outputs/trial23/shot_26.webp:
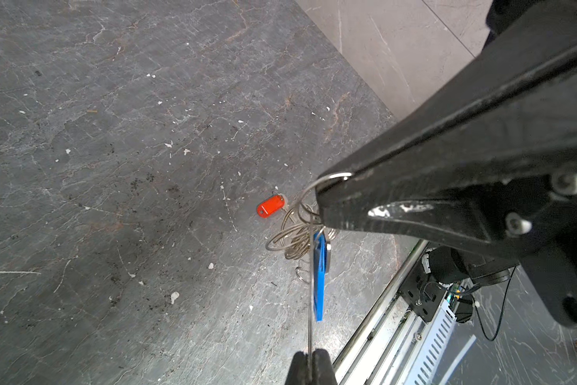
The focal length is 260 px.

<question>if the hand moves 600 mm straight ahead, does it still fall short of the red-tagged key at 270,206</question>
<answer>No.</answer>
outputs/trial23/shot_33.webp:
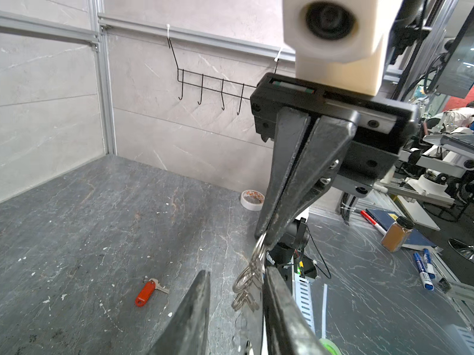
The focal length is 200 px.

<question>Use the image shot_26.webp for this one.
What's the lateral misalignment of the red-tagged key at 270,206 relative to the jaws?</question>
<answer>Taken left-right from the claw, the red-tagged key at 270,206 is located 59 mm to the left.</answer>
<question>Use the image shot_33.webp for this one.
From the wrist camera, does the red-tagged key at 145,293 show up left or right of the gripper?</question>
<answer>To reach the red-tagged key at 145,293, the hand has to go left.</answer>
